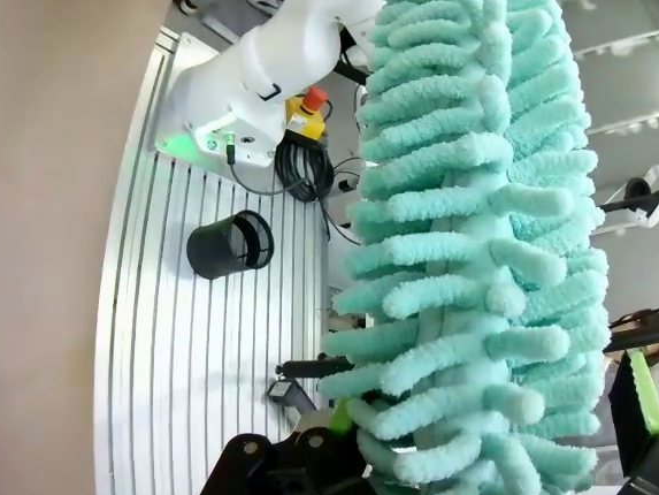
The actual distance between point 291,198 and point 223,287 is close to 10.0 in.
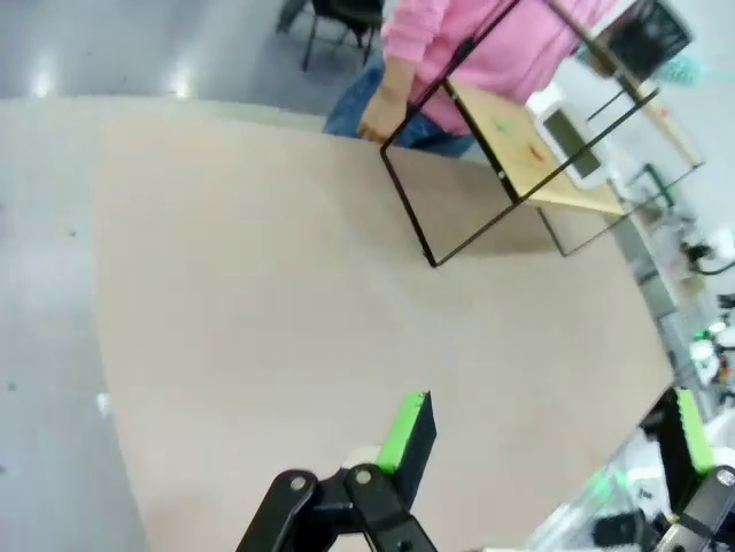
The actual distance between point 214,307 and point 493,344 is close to 18.0 in.
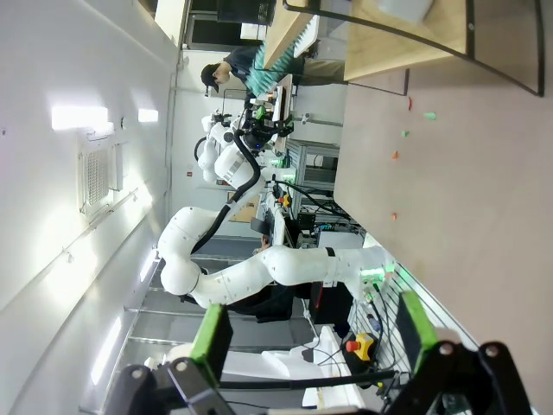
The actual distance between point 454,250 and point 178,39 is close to 226.3 in.
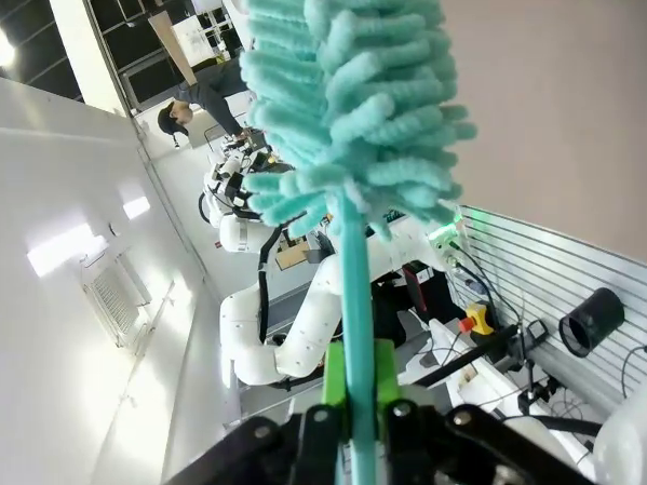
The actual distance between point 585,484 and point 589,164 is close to 14.5 in.
